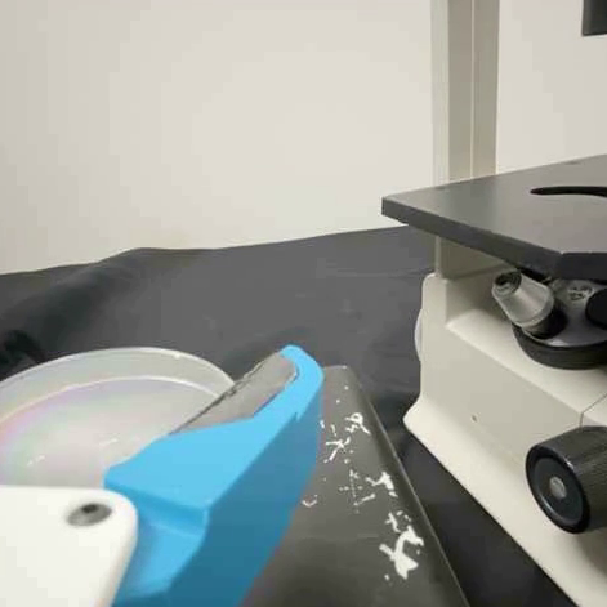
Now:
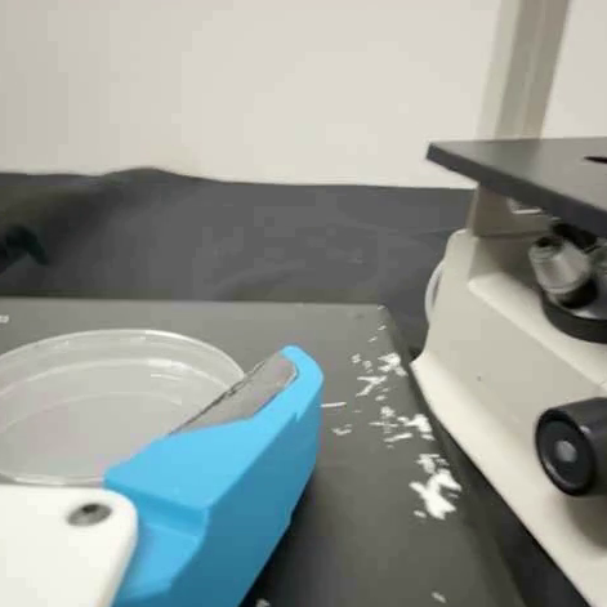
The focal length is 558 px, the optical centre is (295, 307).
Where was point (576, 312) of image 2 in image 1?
[549, 342]
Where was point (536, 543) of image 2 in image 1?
[554, 584]
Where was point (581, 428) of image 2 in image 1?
[567, 463]
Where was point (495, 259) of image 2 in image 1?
[468, 298]
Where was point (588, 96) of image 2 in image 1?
[552, 117]
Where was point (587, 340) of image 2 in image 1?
[564, 368]
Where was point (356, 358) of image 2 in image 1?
[325, 426]
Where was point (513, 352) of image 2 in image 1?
[499, 388]
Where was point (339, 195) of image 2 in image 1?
[327, 247]
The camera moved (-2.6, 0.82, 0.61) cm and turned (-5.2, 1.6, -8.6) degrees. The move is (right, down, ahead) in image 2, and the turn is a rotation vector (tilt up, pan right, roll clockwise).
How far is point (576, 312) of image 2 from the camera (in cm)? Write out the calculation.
Same point in image 1: (549, 342)
Lens distortion: small
Corrected for the turn = (549, 342) rotated by (5.2, -1.6, 8.6) degrees = (525, 327)
Parallax in x = 525 - 576 = -51 px
Pixels from centre = 525 - 295 = 230 px
Depth = (focal length · move right - pixels from centre · move ahead) / parallax = (558 · (-2.6) - 230 · 0.61) / (-51) = (-1450.8 - 140.3) / (-51) = -1591.1 / (-51) = 31.2 cm
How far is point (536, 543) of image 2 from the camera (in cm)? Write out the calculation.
Same point in image 1: (554, 584)
Lens distortion: small
Corrected for the turn = (554, 584) rotated by (5.2, -1.6, 8.6) degrees = (487, 553)
Parallax in x = 487 - 536 = -49 px
Pixels from centre = 487 - 295 = 192 px
Depth = (focal length · move right - pixels from centre · move ahead) / parallax = (558 · (-2.6) - 192 · 0.61) / (-49) = (-1450.8 - 117.12) / (-49) = -1567.92 / (-49) = 32.0 cm
